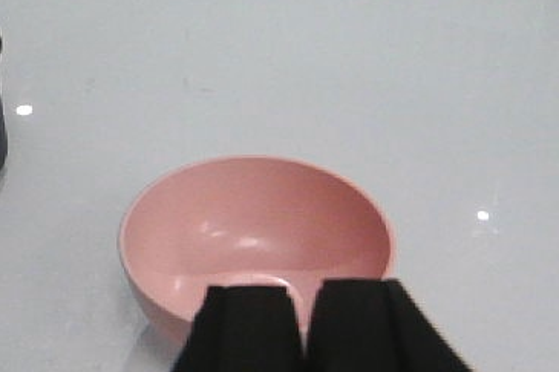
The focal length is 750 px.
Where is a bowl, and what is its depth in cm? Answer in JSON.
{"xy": [271, 221], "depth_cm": 42.3}
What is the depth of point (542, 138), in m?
0.57
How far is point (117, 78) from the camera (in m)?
0.60
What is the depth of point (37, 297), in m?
0.40
